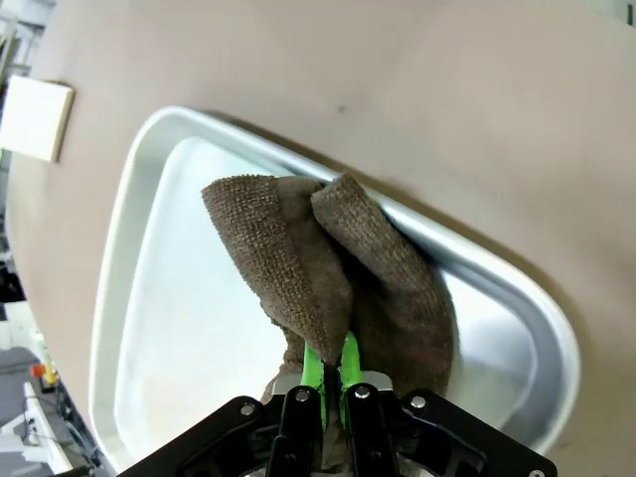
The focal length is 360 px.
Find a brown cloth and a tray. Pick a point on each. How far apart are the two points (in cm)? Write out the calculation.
Brown cloth: at (330, 268), depth ≈ 12.6 cm
Tray: at (173, 352), depth ≈ 25.3 cm
Gap in the image plane ≈ 13.4 cm
Depth gap = 25.3 − 12.6 = 12.7 cm
Total distance = √(gap in the image plane² + depth gap²) = √(13.4² + 12.7²) = 18.5 cm
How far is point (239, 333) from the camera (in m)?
0.213
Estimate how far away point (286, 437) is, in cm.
8.4
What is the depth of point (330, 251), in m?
0.130
